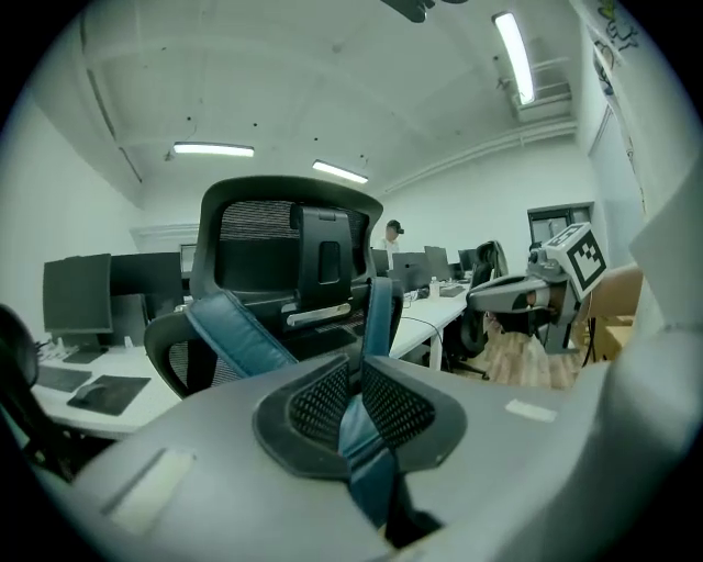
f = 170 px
Question: Estimate the distance from the camera to the spot at (335,333). A rough figure will do.
Answer: Around 72 centimetres.

Question: Find a chair. Give the pixel, then the depth in cm.
Answer: (291,258), 23 centimetres

